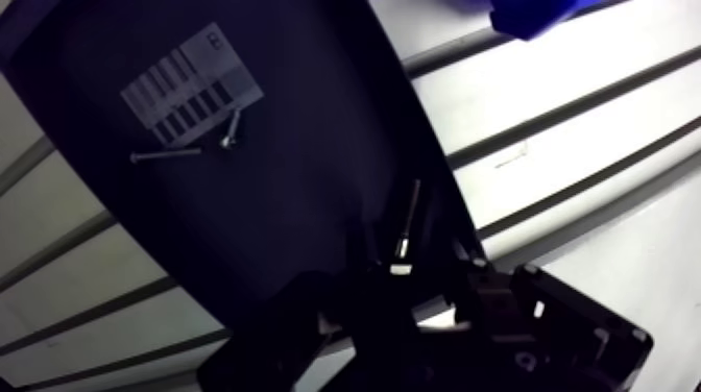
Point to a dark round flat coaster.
no dark round flat coaster in view
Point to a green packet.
not in view
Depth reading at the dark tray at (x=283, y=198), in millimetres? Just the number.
178
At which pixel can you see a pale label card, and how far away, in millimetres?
(x=193, y=82), 147 millimetres
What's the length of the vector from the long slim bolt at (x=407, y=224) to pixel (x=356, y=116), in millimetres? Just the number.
54
